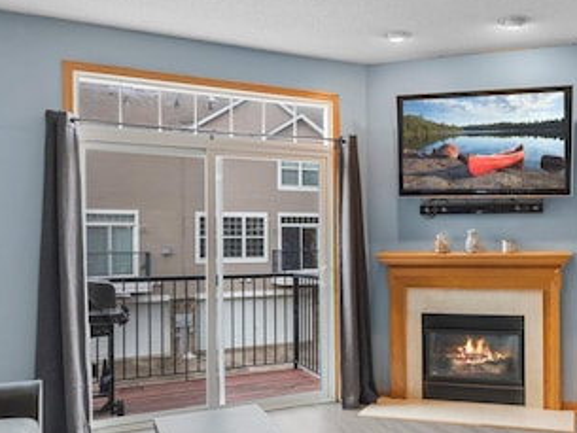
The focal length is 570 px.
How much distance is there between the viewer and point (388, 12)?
3.77m

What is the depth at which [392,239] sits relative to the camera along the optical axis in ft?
15.6

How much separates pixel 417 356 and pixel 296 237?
141 cm

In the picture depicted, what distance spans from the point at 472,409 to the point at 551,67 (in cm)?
274

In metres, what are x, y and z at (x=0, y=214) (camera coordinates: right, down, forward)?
(-1.76, 0.01, 4.05)

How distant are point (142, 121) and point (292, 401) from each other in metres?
2.40

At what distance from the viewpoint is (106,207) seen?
4334mm

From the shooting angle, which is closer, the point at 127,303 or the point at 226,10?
the point at 226,10

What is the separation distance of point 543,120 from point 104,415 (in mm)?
3946

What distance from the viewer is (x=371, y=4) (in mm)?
3666

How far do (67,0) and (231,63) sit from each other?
3.73ft

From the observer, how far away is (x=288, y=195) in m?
4.76

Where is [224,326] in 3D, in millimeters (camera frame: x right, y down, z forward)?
(-462, 845, 4455)

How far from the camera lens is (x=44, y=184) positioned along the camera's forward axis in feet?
13.4

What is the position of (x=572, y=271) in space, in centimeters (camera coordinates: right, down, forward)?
(220, 42, 409)

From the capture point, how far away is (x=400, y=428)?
387 centimetres

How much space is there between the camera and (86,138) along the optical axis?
425 centimetres

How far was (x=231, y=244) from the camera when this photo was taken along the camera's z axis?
4589 millimetres

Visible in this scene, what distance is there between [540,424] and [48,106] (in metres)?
3.95

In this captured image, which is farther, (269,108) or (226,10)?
(269,108)
